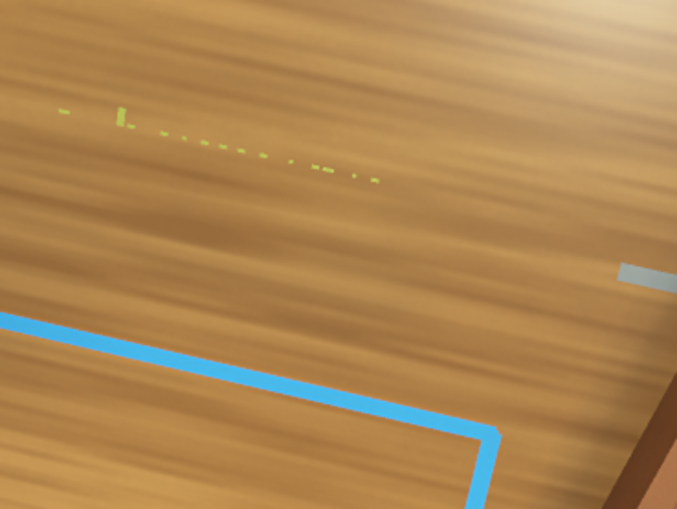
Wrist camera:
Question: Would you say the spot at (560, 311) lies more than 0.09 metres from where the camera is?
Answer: yes

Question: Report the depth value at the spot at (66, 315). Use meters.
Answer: That's 0.227 metres.

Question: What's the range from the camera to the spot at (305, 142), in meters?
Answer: Roughly 0.208 metres.

